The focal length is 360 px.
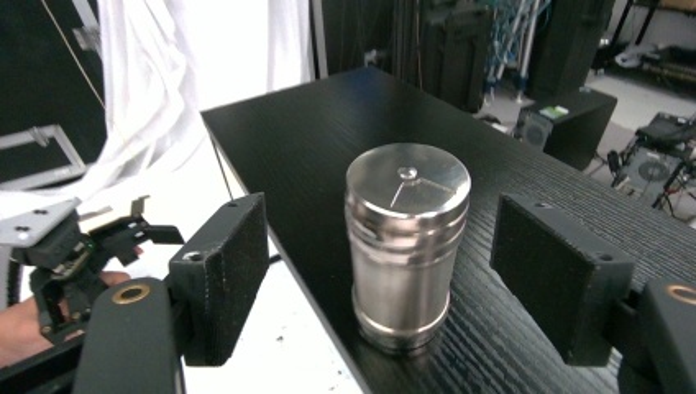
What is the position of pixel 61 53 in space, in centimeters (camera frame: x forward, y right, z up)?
(143.9, -116.2, 58.1)

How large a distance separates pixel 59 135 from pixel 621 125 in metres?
2.909

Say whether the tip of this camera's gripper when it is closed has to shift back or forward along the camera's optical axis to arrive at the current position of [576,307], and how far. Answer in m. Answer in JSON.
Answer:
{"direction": "back", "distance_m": 0.042}

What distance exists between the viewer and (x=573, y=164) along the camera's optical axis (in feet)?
5.356

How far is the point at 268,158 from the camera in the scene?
275 mm

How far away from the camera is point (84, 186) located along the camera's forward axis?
1631mm

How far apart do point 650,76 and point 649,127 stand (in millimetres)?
1664

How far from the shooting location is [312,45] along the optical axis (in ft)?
6.153

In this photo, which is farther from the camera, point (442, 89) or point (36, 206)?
point (442, 89)

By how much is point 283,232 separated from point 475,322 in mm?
114

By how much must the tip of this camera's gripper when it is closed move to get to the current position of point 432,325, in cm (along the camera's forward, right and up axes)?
(3.3, 2.6, -4.6)

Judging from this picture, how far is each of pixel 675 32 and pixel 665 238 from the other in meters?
3.263

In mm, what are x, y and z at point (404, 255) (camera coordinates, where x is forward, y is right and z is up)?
(113, 18, -19)

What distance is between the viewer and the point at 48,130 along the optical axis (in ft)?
5.093

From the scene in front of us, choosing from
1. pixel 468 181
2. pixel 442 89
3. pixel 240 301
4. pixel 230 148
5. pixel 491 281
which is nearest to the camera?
pixel 240 301

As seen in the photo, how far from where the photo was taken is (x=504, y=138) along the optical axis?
27.9 centimetres

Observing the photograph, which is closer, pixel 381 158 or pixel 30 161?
pixel 381 158

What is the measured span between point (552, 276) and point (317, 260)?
0.431ft

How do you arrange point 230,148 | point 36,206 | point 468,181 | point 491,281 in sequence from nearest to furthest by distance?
1. point 468,181
2. point 491,281
3. point 230,148
4. point 36,206

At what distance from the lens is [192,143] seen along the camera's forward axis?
5.906 feet

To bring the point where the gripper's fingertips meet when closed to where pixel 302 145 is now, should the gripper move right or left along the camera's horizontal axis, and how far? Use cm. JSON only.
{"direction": "left", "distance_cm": 4.5}

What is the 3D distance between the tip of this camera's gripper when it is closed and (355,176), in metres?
0.016

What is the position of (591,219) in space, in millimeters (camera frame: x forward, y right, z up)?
(207, 143, -13)

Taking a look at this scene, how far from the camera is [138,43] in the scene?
1.463 m

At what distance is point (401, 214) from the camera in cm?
10.3

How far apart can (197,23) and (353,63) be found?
32.38 inches
